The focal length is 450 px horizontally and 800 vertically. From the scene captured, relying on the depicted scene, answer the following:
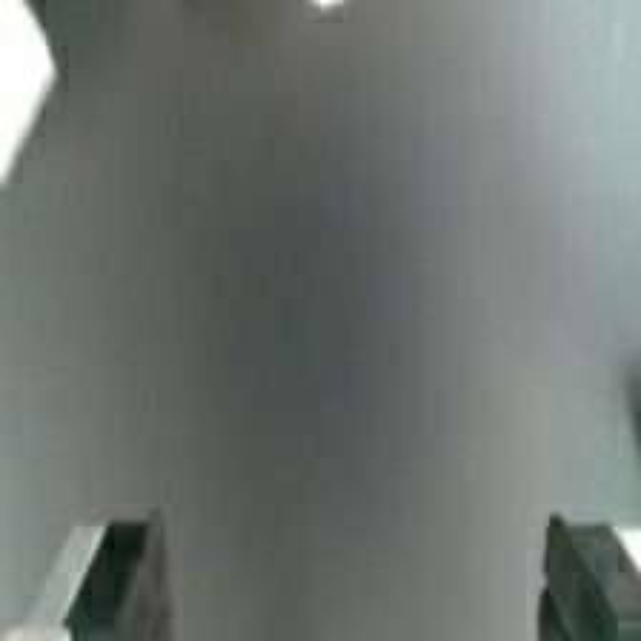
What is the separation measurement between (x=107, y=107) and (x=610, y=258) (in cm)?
19.1

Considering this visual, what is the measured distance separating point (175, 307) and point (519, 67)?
138mm

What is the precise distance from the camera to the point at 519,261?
0.565ft

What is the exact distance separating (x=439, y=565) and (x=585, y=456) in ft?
0.198

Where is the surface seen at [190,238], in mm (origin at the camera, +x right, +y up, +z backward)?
(-50, 16, -170)

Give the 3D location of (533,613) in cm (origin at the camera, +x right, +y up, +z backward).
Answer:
(8.0, -6.4, -17.3)

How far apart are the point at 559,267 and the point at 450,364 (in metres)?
0.046

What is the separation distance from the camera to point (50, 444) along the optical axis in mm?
170

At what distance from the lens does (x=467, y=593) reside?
17.3cm

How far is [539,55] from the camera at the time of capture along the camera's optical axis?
0.170m

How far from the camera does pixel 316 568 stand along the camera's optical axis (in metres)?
0.172

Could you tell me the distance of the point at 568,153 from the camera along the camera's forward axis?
0.562 feet

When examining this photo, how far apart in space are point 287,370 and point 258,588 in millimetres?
48

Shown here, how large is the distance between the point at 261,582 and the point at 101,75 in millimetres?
122

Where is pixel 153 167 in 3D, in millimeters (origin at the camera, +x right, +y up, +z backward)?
(-64, 31, -168)

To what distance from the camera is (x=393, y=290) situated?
6.76 inches

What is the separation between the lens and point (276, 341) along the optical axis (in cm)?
17.1

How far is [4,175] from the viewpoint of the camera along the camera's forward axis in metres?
0.167
